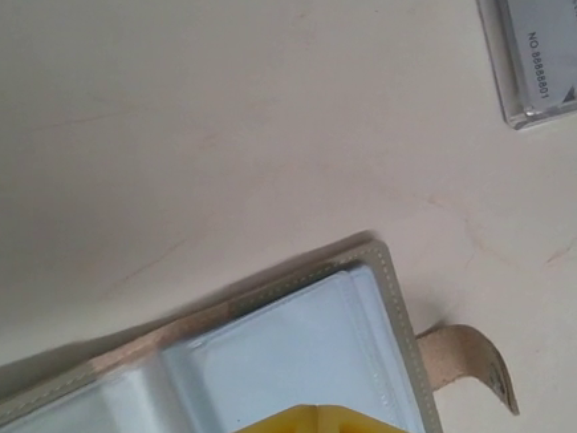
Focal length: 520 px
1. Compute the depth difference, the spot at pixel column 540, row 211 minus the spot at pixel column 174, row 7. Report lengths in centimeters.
The spot at pixel column 540, row 211 is 4.8 centimeters farther back.
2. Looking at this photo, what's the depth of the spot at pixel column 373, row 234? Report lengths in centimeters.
Maybe 18.2 centimeters.
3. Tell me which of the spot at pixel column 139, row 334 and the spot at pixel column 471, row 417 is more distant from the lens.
The spot at pixel column 471, row 417 is further away.
